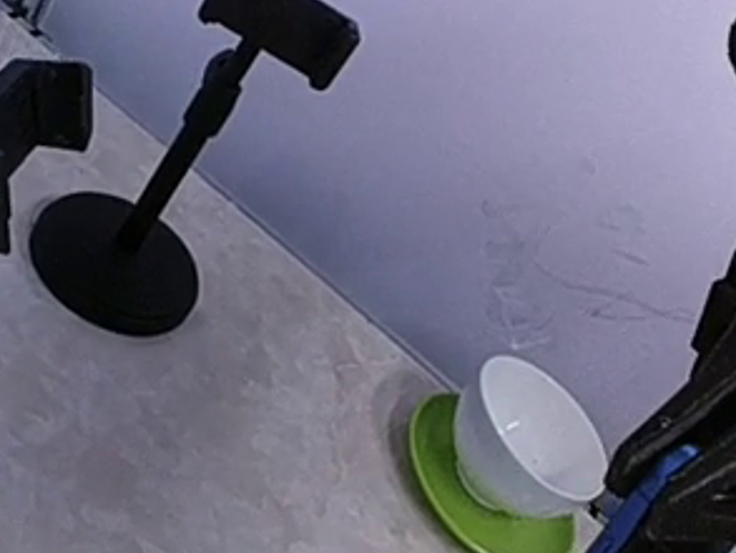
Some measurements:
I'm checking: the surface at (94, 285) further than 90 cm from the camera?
no
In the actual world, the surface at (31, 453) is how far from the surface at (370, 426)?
roughly 24.8 cm
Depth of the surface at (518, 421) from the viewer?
roughly 61.5 cm
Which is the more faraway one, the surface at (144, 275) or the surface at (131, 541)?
the surface at (144, 275)
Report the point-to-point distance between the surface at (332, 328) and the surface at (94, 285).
roughly 19.7 cm
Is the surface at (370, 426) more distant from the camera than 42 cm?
yes
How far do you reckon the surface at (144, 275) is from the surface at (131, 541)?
roughly 18.3 cm
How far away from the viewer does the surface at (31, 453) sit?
roughly 40.7 cm
